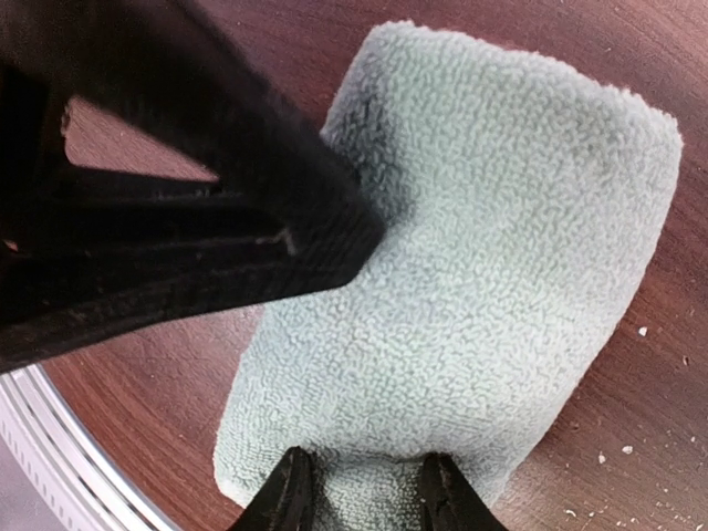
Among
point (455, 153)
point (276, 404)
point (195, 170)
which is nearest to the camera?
point (455, 153)

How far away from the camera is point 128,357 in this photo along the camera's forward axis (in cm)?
14.4

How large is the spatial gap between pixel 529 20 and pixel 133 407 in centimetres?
22.4

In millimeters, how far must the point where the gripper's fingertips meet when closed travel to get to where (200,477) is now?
94

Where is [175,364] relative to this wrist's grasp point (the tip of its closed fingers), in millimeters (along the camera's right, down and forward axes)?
(-76, -13, 44)

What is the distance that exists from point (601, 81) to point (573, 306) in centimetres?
7.7

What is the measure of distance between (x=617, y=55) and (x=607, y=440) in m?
0.13

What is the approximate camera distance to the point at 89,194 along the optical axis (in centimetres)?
4.8

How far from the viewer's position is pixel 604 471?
0.313 ft

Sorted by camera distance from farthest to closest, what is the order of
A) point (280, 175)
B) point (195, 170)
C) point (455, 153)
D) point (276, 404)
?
point (195, 170)
point (276, 404)
point (455, 153)
point (280, 175)

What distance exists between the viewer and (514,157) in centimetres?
6.5

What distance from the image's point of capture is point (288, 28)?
4.64 inches

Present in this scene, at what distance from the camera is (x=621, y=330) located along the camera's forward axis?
0.09 m

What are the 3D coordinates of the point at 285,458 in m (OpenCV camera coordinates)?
(-0.018, 0.048, 0.083)

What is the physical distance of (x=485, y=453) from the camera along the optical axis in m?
0.08

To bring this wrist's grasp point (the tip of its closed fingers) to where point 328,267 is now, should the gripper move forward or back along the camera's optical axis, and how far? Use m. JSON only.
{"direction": "back", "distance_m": 0.031}

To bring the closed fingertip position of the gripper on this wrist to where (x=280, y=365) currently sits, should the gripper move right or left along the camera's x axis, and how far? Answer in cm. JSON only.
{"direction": "left", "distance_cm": 2.1}

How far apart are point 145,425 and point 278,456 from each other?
0.324 ft

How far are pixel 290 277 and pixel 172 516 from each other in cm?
17.6

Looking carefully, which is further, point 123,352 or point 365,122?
point 123,352

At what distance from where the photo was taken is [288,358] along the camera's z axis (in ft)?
0.29

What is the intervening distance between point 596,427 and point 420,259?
0.284 ft

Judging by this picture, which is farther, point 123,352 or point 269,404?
point 123,352

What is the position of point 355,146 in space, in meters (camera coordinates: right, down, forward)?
(-0.001, -0.023, 0.073)

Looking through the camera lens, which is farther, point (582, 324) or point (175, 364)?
point (175, 364)

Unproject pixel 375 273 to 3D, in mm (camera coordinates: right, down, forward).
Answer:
(3, 2, 79)

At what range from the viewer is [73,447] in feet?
0.54
